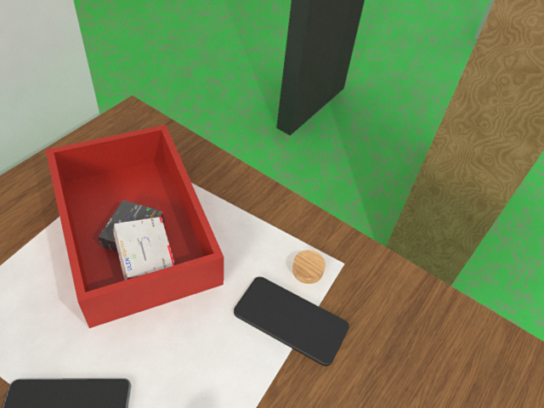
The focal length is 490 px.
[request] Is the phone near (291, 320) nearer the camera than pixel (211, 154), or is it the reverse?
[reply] the phone near (291, 320)
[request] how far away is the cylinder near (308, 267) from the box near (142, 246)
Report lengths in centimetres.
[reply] approx. 25.4 cm
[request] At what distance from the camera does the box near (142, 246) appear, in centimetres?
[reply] approx. 72.7 cm
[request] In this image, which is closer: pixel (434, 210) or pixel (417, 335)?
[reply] pixel (417, 335)
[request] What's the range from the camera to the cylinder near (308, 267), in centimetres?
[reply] approx. 77.0 cm
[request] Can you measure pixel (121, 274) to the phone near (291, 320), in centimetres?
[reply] approx. 26.8 cm
